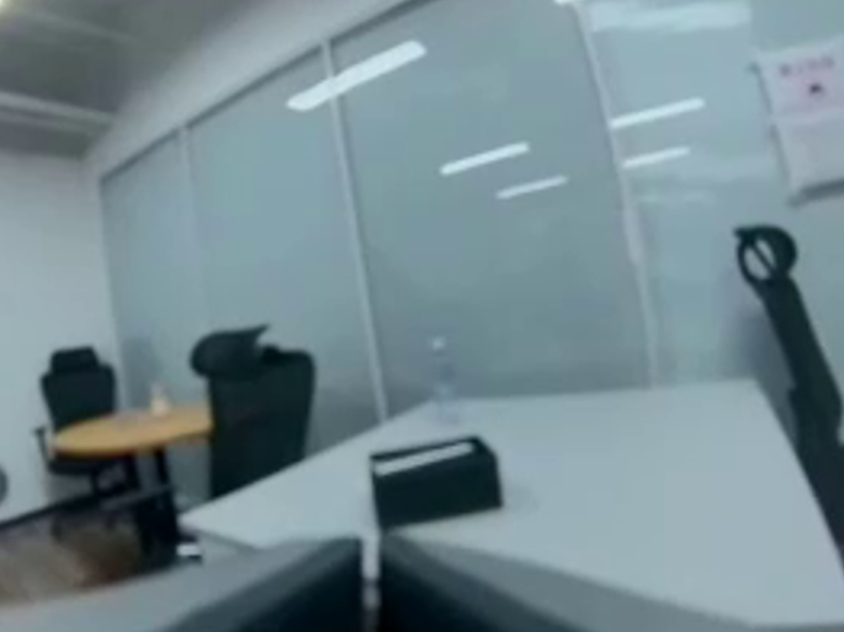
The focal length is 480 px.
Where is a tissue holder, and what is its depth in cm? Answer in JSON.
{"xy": [431, 482], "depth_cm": 70.4}
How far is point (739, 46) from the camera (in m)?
1.213
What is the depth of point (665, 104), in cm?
137.0
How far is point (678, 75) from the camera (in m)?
1.337
